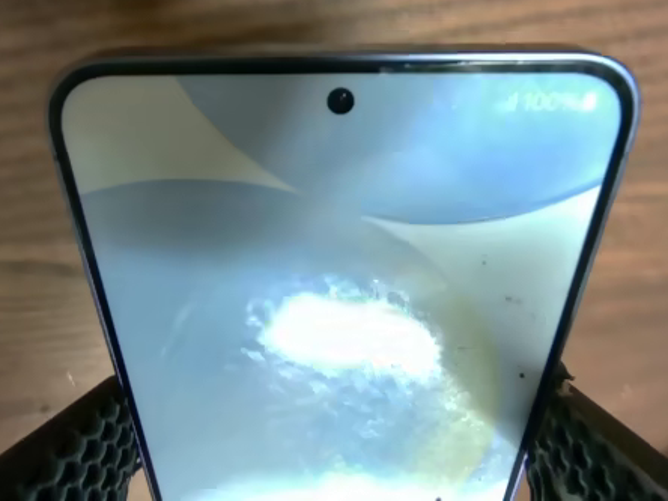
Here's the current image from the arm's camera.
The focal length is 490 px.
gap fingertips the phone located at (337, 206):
0.047 m
